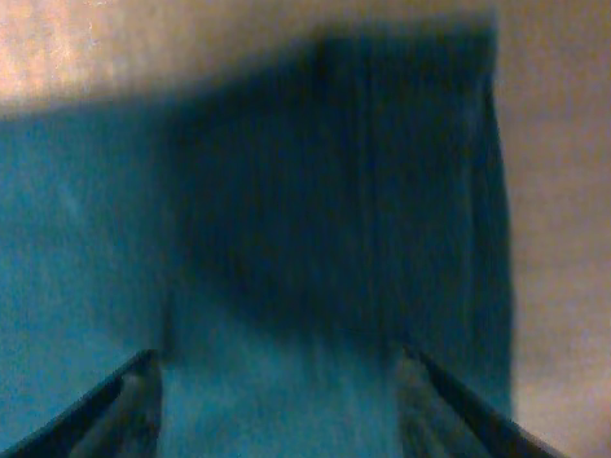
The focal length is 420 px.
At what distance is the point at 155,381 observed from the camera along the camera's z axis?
3.47 inches

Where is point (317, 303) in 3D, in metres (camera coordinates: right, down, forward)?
(0.003, 0.017, 0.099)

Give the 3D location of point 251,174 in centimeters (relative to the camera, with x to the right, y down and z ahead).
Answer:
(-1.2, -1.2, 9.4)

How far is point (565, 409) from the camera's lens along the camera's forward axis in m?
0.108

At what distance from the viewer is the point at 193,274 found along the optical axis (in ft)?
0.319

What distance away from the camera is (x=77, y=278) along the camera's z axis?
0.323 feet

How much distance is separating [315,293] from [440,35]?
62 millimetres

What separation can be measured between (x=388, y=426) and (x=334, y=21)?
9.6 centimetres

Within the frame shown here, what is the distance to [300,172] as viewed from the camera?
9.4 cm

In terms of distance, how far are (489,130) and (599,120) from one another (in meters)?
0.023

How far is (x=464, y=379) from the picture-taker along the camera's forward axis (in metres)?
0.106

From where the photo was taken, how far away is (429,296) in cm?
10.1

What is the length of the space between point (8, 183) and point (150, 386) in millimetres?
58

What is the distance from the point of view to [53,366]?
0.103m

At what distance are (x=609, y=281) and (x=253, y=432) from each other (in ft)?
0.305

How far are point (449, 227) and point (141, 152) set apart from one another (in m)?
0.072

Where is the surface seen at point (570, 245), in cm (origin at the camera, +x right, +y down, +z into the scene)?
(6.0, 0.4, 10.0)

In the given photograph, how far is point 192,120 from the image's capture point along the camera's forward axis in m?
0.092
